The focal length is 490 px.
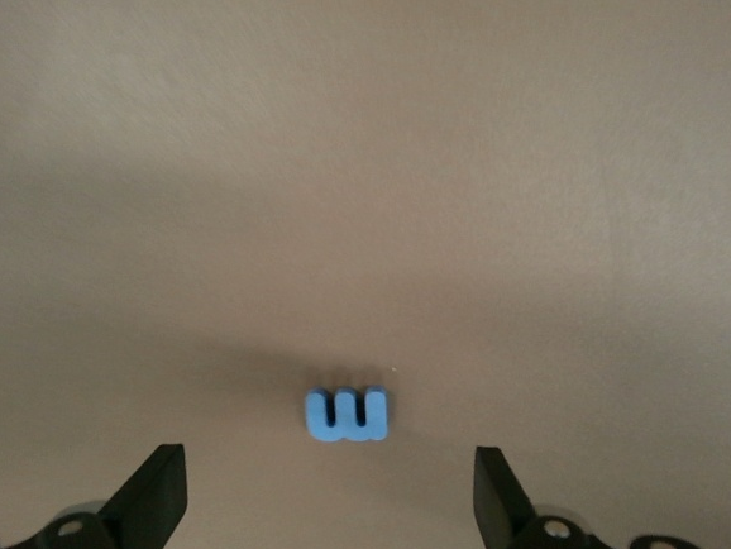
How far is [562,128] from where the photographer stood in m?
0.21

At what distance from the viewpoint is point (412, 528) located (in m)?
0.24

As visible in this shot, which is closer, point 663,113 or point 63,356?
point 663,113

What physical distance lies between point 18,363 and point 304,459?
0.14 metres

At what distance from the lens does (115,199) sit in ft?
0.71

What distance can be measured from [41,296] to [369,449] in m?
0.17

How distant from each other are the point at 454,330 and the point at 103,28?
198mm

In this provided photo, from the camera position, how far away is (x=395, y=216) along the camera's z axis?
0.21 meters

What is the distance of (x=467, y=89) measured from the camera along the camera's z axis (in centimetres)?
20.4

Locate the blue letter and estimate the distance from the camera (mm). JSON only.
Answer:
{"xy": [345, 415], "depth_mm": 221}

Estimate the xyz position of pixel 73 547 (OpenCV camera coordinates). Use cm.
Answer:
(-5.9, 5.5, 9.6)

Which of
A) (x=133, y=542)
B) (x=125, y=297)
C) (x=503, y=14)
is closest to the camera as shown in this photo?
(x=133, y=542)

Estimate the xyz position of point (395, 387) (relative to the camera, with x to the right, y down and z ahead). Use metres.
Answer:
(0.014, 0.053, 0.226)

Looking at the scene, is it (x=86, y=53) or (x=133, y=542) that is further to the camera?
(x=86, y=53)

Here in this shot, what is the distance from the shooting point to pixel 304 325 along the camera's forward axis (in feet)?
0.73

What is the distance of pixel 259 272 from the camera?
0.721ft

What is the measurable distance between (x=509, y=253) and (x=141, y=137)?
16.7cm

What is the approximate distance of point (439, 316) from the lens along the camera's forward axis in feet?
0.72
